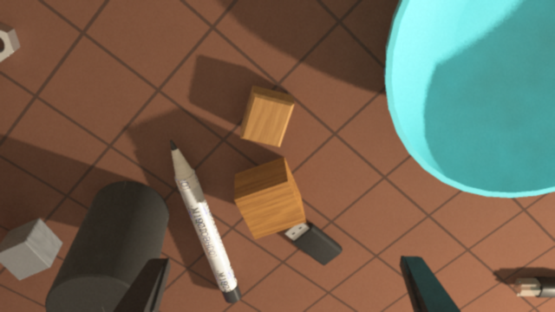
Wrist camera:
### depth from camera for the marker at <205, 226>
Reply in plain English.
Somewhere near 286 millimetres.

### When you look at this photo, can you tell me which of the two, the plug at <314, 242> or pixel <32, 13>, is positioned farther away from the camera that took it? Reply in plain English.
The plug at <314, 242> is farther.

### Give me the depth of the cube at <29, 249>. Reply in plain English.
About 272 millimetres from the camera.

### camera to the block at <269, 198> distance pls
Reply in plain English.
I'd estimate 260 millimetres.

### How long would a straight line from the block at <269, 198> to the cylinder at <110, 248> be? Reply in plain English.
Somewhere around 87 millimetres.

